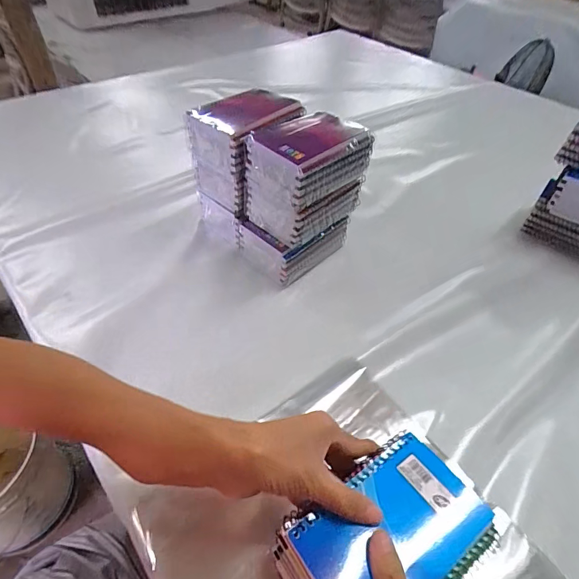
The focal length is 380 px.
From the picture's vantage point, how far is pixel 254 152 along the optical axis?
447mm

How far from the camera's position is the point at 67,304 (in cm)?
48.7

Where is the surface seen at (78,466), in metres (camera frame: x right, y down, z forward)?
(-0.631, 0.530, 1.150)

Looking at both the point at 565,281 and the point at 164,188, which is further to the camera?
the point at 164,188

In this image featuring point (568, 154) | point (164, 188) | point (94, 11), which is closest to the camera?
point (568, 154)

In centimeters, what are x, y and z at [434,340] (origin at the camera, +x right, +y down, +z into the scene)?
(16.9, 6.0, 44.9)

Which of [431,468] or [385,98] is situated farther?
[385,98]

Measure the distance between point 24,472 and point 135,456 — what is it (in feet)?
2.628

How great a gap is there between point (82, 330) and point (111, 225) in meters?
0.209

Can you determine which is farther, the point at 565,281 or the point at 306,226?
the point at 565,281

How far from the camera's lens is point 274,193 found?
0.446 meters

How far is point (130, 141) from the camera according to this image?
79.6 centimetres

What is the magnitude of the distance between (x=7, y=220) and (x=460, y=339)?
2.268 ft

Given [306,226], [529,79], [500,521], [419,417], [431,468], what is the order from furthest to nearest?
1. [529,79]
2. [306,226]
3. [419,417]
4. [500,521]
5. [431,468]

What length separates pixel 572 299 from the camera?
525 millimetres

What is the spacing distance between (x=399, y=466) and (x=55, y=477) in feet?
3.184

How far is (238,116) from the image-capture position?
532 millimetres

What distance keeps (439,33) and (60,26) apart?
1.774m

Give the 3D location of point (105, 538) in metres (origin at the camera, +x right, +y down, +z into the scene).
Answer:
(-0.219, 0.297, 0.458)

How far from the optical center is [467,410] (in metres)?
0.411

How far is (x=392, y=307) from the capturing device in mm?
500

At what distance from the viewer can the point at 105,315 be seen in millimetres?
477

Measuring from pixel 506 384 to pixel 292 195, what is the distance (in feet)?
1.049
